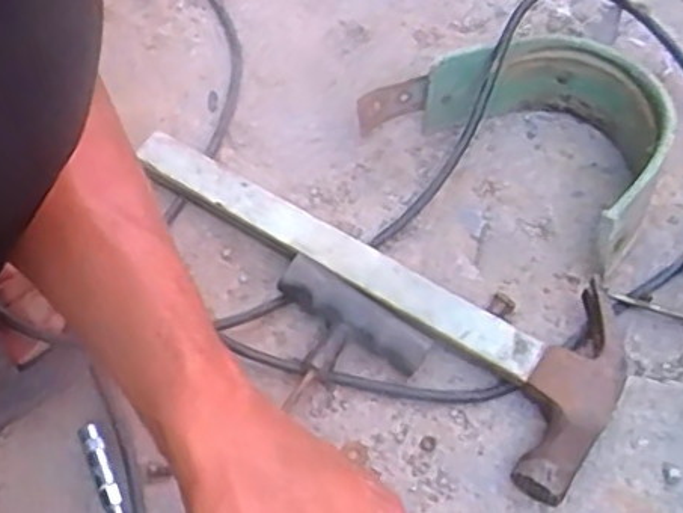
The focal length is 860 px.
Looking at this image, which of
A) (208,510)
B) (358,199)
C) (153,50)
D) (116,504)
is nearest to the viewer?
(208,510)

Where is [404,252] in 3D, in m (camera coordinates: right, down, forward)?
(0.041, -0.002, 0.557)

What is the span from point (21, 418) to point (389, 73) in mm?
352

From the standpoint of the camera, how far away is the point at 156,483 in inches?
18.52

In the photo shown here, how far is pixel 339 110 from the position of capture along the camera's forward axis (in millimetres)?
616

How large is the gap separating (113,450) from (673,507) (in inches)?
12.00

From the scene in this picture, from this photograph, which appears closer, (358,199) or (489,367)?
(489,367)

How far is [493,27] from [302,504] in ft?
1.506

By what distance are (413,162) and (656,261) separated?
169 millimetres

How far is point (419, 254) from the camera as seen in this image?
1.824 ft

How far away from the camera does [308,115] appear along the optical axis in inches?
24.16

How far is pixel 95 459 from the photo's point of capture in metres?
0.457

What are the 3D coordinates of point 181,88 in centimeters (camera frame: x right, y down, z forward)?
(-11.6, -12.2, 62.1)

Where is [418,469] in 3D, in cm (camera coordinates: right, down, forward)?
(4.3, 11.8, 48.1)

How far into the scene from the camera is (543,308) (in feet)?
1.761

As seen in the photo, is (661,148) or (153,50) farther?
(153,50)

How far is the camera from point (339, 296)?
0.508 m

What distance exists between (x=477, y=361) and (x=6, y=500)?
0.276 metres

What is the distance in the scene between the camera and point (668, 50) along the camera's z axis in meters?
0.625

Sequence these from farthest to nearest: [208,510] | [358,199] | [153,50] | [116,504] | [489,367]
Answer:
[153,50] > [358,199] > [489,367] > [116,504] > [208,510]

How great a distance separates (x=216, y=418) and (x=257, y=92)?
347mm

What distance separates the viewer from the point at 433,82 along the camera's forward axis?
1.905ft

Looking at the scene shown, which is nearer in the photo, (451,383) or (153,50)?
(451,383)
